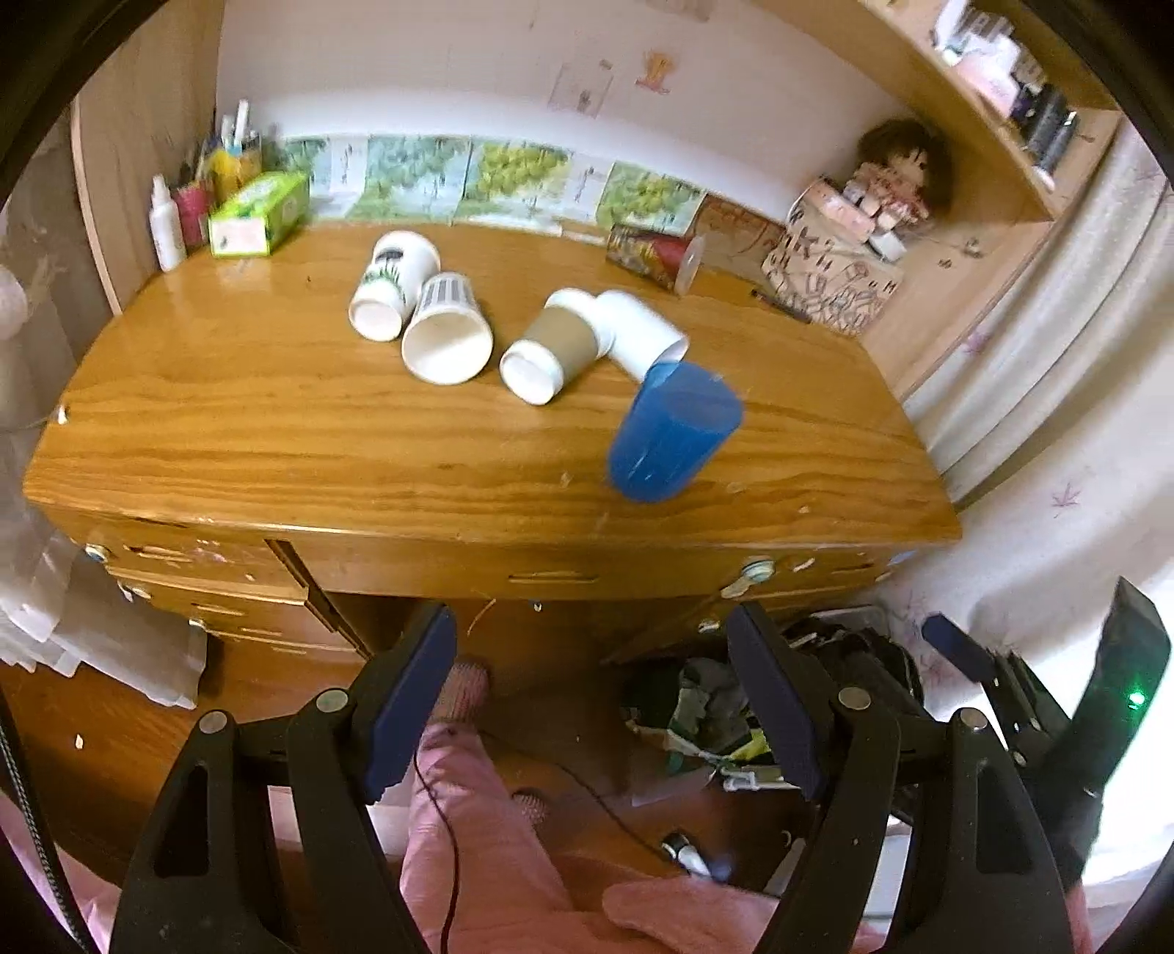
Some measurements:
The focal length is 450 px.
how big is the blue cup at [682, 415] lengthwise
No need to be exact. 11 cm.
Camera-to-blue cup at [682, 415] range? No need to be exact. 27 cm.
Tell me how far into the scene the plain white cup at [446, 346] sits, measured from the camera. No need to be exact. 33 cm.
